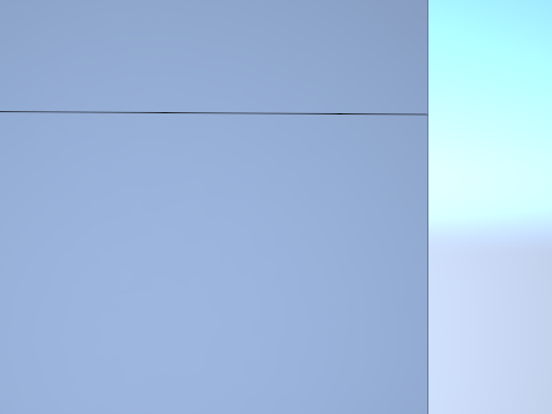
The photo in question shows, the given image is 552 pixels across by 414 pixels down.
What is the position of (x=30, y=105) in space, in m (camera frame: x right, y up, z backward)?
(-1.63, 0.67, -6.63)

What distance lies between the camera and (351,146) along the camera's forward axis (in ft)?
21.8

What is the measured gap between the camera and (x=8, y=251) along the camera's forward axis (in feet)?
21.6

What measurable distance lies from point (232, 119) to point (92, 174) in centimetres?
99

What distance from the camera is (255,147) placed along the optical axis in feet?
21.8

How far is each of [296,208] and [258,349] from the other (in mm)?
934

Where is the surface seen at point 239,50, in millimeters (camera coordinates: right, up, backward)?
(-236, 1026, -6663)

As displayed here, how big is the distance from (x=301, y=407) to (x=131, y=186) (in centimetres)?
178

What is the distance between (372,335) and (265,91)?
170cm

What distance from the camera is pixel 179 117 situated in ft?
21.8

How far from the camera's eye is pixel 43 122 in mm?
6625

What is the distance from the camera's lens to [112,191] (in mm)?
6609

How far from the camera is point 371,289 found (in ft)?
21.7

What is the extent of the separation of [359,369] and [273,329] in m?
0.60

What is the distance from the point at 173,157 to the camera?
6.63 m

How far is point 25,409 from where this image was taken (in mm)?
6540

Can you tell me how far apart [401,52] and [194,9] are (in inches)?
53.9

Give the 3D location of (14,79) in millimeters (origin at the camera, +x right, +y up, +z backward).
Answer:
(-1740, 851, -6633)
